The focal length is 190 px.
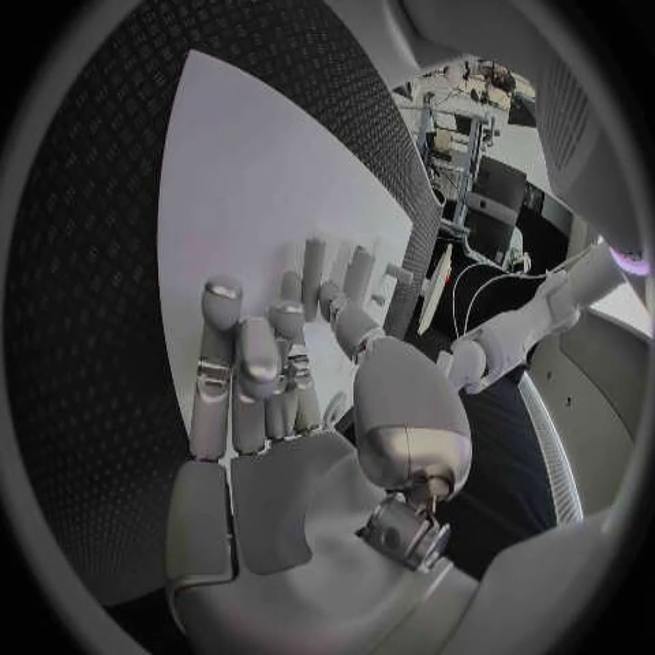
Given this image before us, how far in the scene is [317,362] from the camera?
0.739ft

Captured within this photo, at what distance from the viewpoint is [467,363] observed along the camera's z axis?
0.309 meters

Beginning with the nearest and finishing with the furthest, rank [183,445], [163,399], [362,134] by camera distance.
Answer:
[163,399]
[183,445]
[362,134]

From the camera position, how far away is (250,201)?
95 mm

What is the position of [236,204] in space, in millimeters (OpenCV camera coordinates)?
(-50, -57, 90)

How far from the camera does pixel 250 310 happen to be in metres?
0.124

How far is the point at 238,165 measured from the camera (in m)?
0.081

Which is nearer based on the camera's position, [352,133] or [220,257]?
[220,257]

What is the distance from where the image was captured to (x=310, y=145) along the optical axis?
0.353 feet

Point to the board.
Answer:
(232, 179)

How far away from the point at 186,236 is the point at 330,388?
0.860 feet

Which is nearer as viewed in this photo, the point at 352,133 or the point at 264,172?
the point at 264,172

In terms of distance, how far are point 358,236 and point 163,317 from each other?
0.190 meters

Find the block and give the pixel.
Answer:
(314,258)

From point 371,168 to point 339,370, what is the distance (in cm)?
23.4

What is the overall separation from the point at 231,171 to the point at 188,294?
0.060 meters

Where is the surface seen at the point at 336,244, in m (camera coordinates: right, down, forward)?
(0.013, -0.063, 0.170)

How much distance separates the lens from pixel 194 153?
61 millimetres

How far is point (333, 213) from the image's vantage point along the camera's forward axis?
15.2 centimetres
